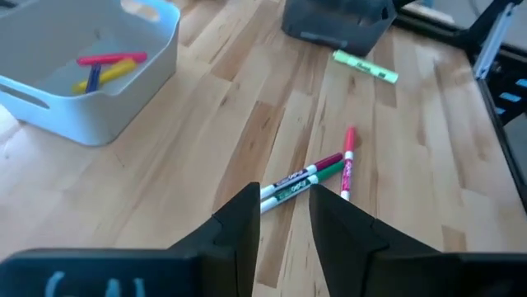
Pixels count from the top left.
<question>Horizontal and vertical move so the jaws point at the pink highlighter at (110, 58)?
A) left by 22.3cm; up by 5.1cm
B) right by 22.3cm; up by 5.1cm
C) right by 22.3cm; down by 5.1cm
D) left by 22.3cm; down by 5.1cm</question>
<answer>A</answer>
<question>Q: how far are the fingertips from the yellow marker at (125, 65)?
A) 23.6cm
B) 50.6cm
C) 34.6cm</question>
<answer>C</answer>
<question>How far does the arm still need to advance before the fingertips are even with the pink highlighter at (110, 58)?
A) 58.3cm
B) 28.6cm</question>
<answer>B</answer>
